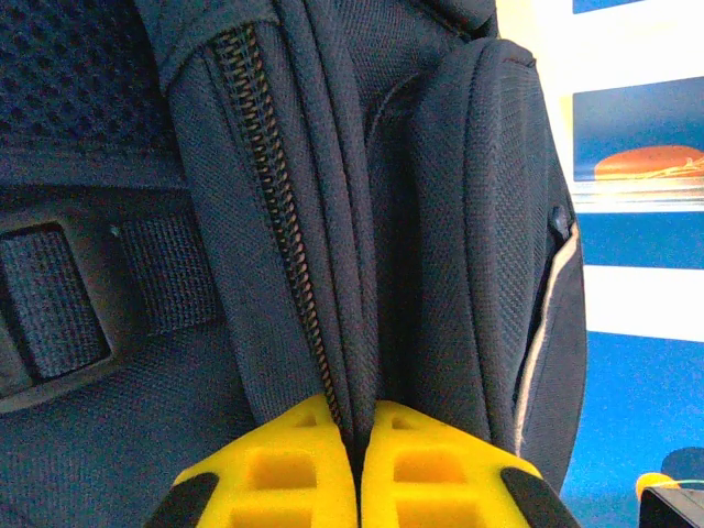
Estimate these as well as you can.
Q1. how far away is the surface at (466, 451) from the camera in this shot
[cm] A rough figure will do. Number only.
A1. 7

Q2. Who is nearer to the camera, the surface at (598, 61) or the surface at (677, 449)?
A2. surface at (598, 61)

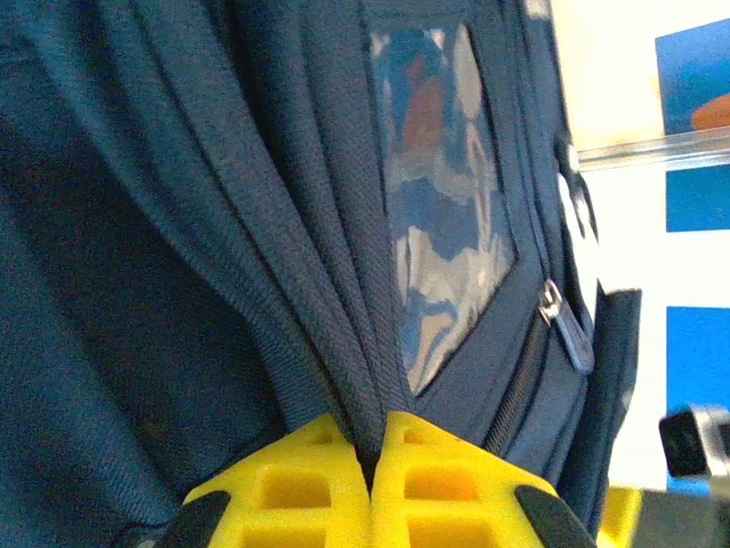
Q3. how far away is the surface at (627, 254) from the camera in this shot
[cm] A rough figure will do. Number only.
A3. 71

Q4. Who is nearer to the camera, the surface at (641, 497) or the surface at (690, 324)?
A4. surface at (641, 497)

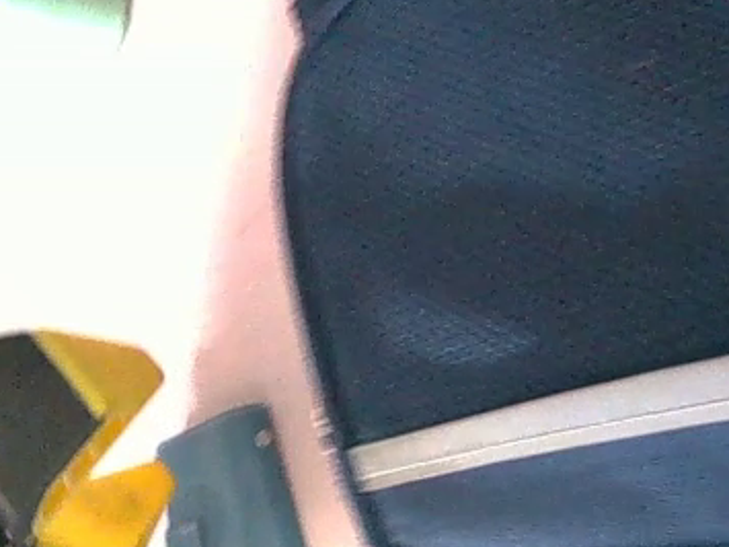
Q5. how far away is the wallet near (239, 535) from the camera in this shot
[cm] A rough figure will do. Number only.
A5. 36

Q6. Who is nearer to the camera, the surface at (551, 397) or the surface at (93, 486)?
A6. surface at (551, 397)

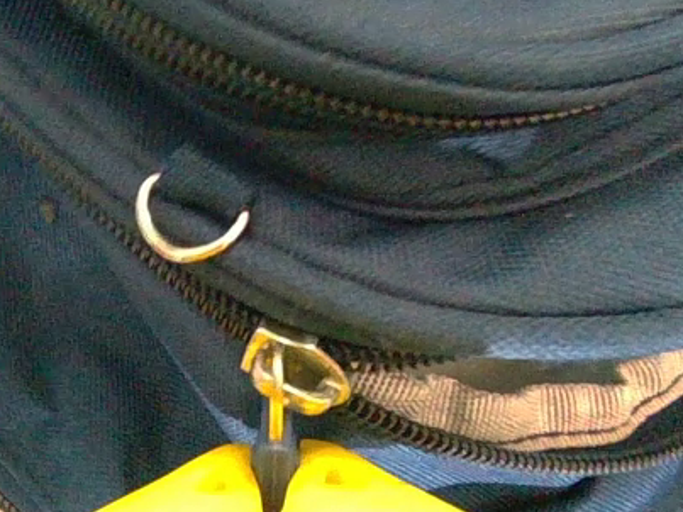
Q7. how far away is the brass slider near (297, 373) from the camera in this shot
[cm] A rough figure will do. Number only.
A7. 9

